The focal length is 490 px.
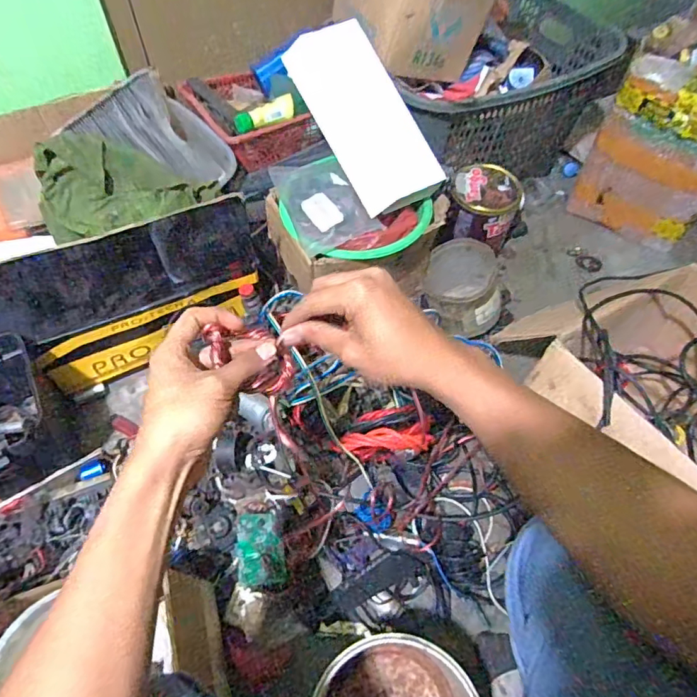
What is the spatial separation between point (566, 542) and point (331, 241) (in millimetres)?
609

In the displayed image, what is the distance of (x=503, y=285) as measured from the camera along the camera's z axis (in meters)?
0.97

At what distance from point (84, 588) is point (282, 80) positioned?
0.93m

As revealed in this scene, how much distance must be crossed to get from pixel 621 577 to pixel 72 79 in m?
1.07

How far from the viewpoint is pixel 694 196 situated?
943mm

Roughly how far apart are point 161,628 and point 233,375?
316 mm

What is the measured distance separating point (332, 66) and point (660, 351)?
0.78 meters

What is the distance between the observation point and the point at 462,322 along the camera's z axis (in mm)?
892

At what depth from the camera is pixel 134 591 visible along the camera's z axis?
303mm

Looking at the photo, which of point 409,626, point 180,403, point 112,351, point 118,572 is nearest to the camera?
point 118,572

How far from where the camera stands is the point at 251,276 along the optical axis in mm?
916

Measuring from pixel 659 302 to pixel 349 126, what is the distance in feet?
1.99

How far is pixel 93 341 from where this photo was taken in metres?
0.84

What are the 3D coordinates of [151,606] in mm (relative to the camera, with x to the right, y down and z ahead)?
(-123, 161, 307)

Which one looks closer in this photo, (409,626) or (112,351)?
(409,626)

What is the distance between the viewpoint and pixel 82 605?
28.8cm

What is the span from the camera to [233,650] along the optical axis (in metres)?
0.67

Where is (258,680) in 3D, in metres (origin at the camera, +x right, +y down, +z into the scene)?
(-0.121, 0.446, 0.661)

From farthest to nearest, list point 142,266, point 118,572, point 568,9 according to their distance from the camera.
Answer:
point 568,9 → point 142,266 → point 118,572

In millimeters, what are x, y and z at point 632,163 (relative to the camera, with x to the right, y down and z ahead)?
(557, -363, 964)

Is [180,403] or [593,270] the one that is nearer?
[180,403]

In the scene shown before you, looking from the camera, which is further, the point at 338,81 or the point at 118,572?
the point at 338,81

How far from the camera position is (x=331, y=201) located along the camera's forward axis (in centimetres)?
83.8
